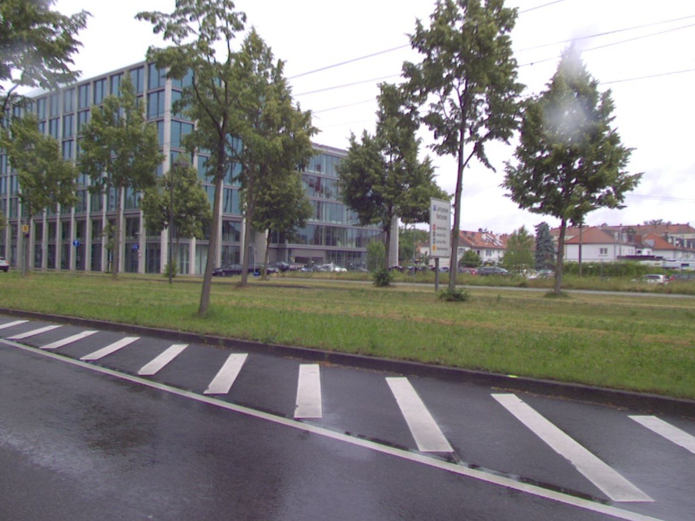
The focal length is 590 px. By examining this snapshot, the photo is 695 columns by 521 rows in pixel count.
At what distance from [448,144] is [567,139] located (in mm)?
11967

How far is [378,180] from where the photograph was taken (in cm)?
3436

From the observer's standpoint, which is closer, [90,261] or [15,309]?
[15,309]

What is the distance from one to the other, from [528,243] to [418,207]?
94.7ft

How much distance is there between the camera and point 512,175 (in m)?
31.1

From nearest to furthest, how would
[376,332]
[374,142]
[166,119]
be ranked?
[376,332]
[374,142]
[166,119]

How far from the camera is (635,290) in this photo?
121 ft

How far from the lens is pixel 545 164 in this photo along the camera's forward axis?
30.9 meters

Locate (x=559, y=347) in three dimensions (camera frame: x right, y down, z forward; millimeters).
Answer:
(3075, 1222, 8792)

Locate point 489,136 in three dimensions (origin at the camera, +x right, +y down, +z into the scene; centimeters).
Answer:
(476, -407, 2000)

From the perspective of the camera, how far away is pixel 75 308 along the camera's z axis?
41.5 ft

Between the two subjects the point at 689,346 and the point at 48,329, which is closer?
the point at 689,346

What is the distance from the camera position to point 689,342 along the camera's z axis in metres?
9.72

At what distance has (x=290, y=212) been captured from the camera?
41.2 metres

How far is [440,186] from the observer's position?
33.6 m

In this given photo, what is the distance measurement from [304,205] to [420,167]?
940 centimetres

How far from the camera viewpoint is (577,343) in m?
9.05

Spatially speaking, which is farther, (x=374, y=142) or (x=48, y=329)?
(x=374, y=142)

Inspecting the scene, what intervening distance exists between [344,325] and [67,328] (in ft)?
17.2

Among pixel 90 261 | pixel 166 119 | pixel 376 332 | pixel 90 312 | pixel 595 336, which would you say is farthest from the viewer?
pixel 90 261

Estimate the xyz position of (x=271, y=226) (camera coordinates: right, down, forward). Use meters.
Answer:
(-5.07, -2.20, 38.96)

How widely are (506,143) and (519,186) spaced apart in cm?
1073

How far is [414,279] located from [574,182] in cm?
1776
